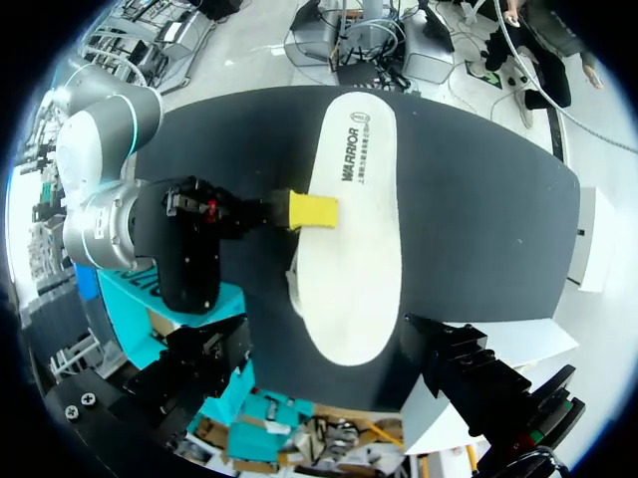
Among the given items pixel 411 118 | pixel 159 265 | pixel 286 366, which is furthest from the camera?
pixel 286 366

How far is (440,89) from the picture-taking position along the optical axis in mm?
737

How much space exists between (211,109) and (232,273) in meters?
0.34

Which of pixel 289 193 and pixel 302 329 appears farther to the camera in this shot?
pixel 302 329

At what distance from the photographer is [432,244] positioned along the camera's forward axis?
30.8 centimetres

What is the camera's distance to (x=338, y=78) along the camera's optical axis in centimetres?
79.9

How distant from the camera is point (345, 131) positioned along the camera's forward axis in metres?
0.16

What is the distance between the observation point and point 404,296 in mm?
335

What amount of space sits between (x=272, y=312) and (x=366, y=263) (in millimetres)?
283

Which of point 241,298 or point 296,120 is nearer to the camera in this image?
point 296,120

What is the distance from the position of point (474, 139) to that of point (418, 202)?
162mm

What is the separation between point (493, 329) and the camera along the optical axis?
0.29m

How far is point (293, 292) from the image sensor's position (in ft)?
1.02

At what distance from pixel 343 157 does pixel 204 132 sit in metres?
0.34

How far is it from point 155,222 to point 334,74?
1.10m

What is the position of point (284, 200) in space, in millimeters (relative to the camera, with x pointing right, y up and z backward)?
(-28, 30, -141)

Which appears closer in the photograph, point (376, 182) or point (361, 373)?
point (376, 182)

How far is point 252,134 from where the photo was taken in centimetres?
31.8

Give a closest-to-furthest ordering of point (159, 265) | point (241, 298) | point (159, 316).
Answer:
point (159, 265) < point (241, 298) < point (159, 316)

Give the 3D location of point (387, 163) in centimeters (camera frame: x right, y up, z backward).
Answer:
(5.1, 6.7, -16.0)

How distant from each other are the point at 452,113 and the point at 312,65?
93.7cm

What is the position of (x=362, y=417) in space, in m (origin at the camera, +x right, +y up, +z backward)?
(0.305, -1.408, -1.267)

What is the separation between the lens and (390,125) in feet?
0.52
